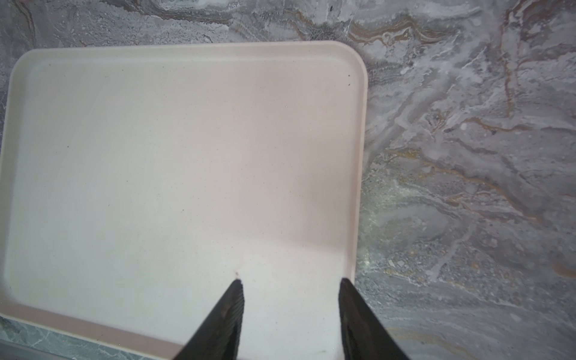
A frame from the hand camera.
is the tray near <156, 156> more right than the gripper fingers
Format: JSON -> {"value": false}
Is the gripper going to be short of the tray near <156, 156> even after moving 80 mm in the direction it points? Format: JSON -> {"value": true}
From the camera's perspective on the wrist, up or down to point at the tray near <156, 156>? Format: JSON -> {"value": "up"}
